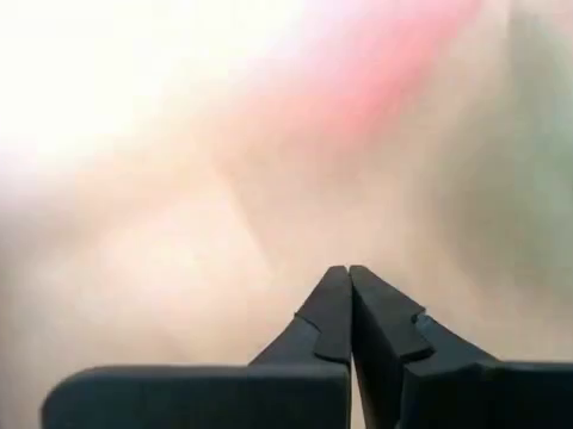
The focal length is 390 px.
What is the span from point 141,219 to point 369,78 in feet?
0.35

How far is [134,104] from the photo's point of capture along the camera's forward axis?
16.5 cm

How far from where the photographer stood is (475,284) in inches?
5.32

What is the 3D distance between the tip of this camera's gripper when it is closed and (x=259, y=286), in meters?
0.05

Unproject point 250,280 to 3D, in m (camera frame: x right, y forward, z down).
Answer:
(-0.013, 0.147, 0.025)

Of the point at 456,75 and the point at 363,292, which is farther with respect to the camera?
the point at 456,75

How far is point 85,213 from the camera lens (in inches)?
6.30

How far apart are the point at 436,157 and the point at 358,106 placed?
0.119ft

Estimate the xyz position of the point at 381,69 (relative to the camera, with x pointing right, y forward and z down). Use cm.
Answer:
(3.8, 15.3, -5.8)

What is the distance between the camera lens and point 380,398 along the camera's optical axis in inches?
2.70

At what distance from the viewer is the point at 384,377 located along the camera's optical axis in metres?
0.07

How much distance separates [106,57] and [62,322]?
11.1 centimetres

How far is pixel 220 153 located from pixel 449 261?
97 millimetres

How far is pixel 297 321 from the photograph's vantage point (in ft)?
0.23

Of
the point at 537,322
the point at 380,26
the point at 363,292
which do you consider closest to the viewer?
the point at 363,292

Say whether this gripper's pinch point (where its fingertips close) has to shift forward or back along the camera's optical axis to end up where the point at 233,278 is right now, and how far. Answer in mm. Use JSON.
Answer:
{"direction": "forward", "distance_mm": 39}

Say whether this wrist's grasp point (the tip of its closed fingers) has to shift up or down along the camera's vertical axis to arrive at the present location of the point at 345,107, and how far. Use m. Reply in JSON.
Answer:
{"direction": "up", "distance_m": 0.062}

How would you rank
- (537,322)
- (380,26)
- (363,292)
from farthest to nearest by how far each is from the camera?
(380,26) → (537,322) → (363,292)

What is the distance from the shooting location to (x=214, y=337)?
14.5 centimetres

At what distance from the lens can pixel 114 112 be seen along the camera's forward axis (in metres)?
0.17

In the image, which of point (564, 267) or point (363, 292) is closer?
point (363, 292)

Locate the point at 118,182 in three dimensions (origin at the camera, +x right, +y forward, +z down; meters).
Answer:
(-0.068, 0.160, -0.013)

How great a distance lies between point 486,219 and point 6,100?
0.20 meters

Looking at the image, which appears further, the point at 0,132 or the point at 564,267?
the point at 0,132

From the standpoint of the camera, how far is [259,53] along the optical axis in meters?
0.16

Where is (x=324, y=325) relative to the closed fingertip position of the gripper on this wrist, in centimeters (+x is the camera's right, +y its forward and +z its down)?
(-0.9, -4.0, 0.0)
